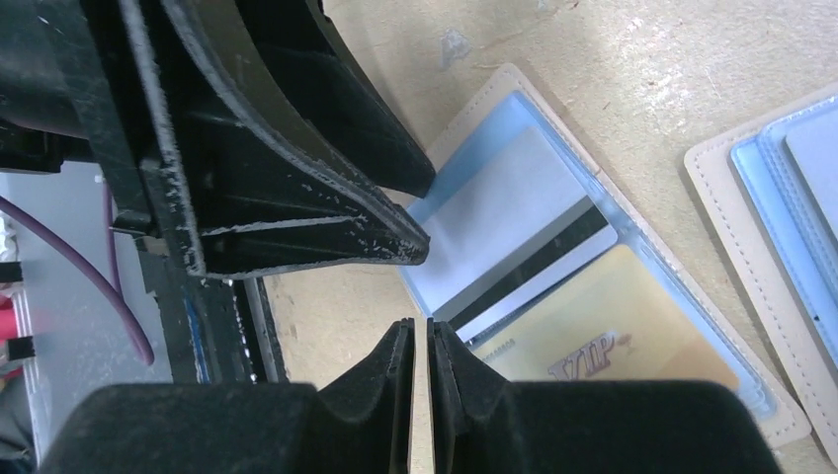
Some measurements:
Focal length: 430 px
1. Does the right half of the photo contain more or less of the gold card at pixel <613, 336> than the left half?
More.
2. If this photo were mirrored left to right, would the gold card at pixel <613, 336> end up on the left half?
Yes.
